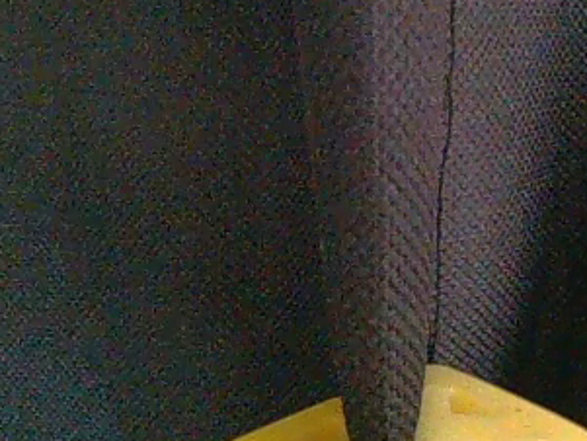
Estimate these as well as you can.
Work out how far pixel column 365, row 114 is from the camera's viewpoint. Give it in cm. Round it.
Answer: 7 cm.
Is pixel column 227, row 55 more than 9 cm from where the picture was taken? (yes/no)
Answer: Yes.
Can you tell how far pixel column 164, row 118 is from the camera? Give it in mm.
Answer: 131 mm.
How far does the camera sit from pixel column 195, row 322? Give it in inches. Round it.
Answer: 6 in.
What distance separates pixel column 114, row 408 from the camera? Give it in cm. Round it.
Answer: 16 cm.
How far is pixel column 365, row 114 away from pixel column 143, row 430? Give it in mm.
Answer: 102 mm.
